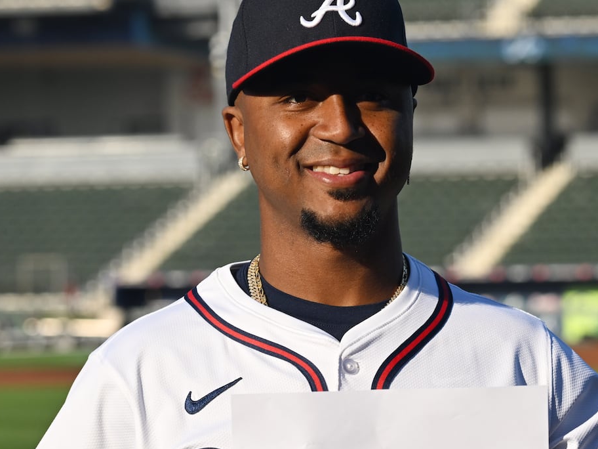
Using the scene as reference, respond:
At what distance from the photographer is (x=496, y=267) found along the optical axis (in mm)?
26627

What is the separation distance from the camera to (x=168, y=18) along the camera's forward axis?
34.2 m

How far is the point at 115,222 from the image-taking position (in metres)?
30.5

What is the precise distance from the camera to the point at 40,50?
3474 cm

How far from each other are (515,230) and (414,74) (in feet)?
85.8

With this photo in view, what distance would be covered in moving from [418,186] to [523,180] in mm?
2233

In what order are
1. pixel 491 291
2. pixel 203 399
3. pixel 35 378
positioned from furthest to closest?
pixel 491 291, pixel 35 378, pixel 203 399

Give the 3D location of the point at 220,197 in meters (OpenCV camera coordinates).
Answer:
(-1.69, -0.59, 31.01)

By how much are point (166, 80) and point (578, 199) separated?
12237mm

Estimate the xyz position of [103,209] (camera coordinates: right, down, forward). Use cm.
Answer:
(-422, -32, 3112)

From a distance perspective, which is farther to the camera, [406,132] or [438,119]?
[438,119]

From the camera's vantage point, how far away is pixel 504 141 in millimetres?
31420

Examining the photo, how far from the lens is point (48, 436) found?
236cm

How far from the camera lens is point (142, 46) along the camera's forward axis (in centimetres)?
3371

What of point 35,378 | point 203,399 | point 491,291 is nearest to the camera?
point 203,399

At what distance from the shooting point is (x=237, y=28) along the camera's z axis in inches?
98.9

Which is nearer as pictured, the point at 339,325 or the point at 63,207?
the point at 339,325

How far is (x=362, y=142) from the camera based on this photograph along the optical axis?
240 cm

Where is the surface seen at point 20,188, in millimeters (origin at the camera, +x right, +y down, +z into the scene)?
(-6271, -806, 32588)

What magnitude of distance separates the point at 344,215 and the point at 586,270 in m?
23.5

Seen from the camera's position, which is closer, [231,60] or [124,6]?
[231,60]

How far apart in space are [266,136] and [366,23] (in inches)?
10.1

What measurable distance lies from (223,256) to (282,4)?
83.5 ft
